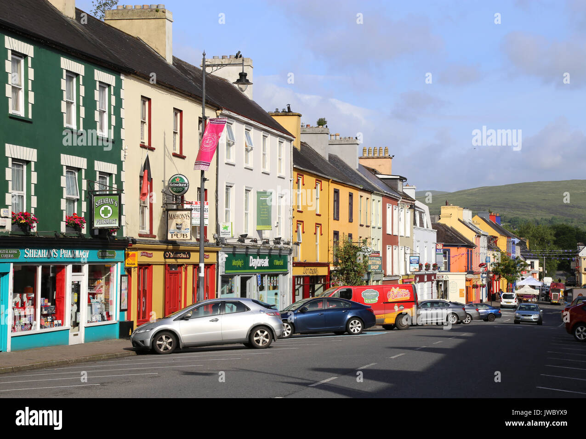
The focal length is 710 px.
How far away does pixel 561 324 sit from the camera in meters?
52.0

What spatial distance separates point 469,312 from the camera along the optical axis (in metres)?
53.3

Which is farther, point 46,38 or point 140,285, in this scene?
point 140,285

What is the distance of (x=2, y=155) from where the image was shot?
67.1 feet

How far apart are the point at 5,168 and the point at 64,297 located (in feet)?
16.4

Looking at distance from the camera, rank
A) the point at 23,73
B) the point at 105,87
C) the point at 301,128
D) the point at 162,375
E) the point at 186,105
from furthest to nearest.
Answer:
the point at 301,128 → the point at 186,105 → the point at 105,87 → the point at 23,73 → the point at 162,375

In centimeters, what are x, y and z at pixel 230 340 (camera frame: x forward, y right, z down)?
(2139, -187, 363)

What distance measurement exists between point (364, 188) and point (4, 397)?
43.3 m

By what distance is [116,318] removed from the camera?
84.7ft

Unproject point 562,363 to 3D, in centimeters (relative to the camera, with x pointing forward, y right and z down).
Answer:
(1894, 716, 384)

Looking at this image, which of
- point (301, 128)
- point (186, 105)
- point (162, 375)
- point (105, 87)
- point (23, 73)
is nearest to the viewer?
point (162, 375)

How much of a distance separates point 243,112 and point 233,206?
18.0 feet

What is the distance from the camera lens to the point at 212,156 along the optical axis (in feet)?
91.2

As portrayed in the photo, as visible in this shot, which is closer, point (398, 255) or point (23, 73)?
point (23, 73)

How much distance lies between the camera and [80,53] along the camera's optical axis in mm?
23890

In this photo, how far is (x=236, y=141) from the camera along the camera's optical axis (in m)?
36.0

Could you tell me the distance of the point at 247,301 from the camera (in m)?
21.8

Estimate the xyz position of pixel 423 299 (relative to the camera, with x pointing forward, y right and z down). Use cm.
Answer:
(7216, 1325, 807)

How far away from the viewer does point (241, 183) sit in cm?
3628

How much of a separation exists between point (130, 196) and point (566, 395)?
18.1m

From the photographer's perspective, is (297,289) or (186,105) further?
(297,289)
